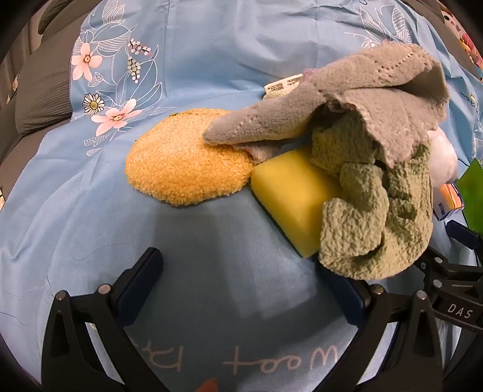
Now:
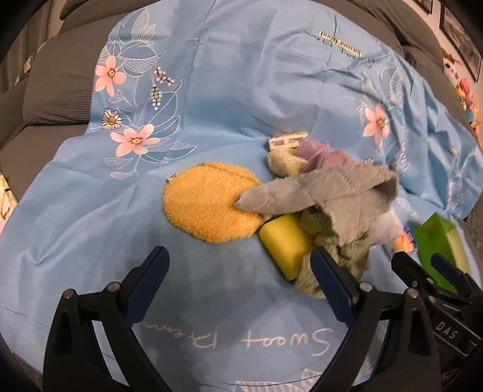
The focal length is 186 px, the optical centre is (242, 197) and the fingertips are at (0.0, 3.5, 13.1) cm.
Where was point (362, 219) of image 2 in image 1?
[413, 121]
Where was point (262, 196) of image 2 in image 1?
[240, 113]
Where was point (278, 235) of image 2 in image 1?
[279, 181]
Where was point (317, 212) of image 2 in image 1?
[335, 124]
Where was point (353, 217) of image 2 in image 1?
[397, 116]
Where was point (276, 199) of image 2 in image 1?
[259, 108]
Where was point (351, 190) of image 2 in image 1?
[381, 74]
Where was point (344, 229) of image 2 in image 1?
[390, 134]
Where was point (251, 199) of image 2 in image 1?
[224, 122]
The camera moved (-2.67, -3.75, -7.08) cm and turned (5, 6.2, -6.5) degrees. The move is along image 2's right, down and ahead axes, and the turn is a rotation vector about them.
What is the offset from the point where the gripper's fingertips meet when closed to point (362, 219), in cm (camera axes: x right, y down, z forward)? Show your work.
Same point in image 1: (413, 121)
Lens distortion: too large to triangulate
Depth by eye: about 13.0 cm
Right of the camera: about 10.0 cm
Down from the camera: about 1.8 cm
Offset = (right, down, depth) - fingertips = (10.0, 1.8, 13.0) - (0.0, 3.5, 13.1) = (10.0, -1.7, -0.1) cm
If I closed now, would that point be between the fingertips? no
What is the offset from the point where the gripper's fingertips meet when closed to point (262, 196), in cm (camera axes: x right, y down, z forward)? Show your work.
Same point in image 1: (240, 113)
Lens distortion: small
Corrected for the turn = (240, 113) rotated by (-5, -6.2, 6.5) degrees = (229, 131)
Parallax in y = 131 - 196 = -65 px
Pixels from centre = 131 - 197 = -66 px
Depth = (focal length * move down - pixels from centre * move ahead) / parallax = (186 * (-3.75) - (-66) * (-7.08)) / (-65) = (-697.5 - 467.28) / (-65) = -1164.78 / (-65) = 17.9 cm
Right of the camera = (x - centre x) * depth / focal length = (262 - 242) * 17.9 / 186 = 1.9 cm
Down from the camera = (y - centre y) * depth / focal length = (196 - 197) * 17.9 / 186 = -0.1 cm
Offset = (right, down, depth) - fingertips = (1.9, -0.1, 17.9) - (0.0, 3.5, 13.1) = (1.9, -3.6, 4.8) cm
If I closed now, would that point be between the fingertips? no
